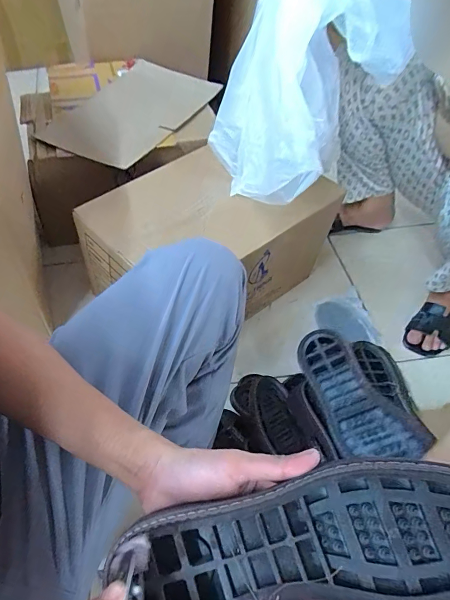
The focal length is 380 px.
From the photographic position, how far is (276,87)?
2.120 feet

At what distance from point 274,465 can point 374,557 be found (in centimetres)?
8.8

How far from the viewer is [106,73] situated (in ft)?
3.44

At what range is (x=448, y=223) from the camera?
28.71 inches

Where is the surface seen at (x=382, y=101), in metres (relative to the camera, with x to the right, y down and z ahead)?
(0.274, -0.346, 0.831)

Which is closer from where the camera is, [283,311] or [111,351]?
[111,351]

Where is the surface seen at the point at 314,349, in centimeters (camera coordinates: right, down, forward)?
(13.3, 8.5, 61.4)

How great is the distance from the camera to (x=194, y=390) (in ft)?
1.42

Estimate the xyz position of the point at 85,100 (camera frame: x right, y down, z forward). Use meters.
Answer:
(-0.341, -0.459, 0.949)

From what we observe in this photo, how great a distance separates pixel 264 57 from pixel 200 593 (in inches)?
27.79

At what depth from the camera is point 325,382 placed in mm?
578

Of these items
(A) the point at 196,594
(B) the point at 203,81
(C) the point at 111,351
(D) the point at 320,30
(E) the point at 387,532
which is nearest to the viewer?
(A) the point at 196,594

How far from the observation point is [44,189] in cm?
83.3

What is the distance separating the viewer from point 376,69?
66.1 cm

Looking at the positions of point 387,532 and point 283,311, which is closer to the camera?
point 387,532

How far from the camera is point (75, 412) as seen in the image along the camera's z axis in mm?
271

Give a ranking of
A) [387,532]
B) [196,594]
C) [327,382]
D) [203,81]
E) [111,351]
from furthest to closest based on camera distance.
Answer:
[203,81] → [327,382] → [111,351] → [387,532] → [196,594]

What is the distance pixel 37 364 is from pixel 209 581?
20.2cm

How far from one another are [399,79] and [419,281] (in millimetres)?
491

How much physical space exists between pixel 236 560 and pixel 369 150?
2.849 ft

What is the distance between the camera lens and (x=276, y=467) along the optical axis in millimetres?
243

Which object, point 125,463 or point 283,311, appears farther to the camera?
point 283,311
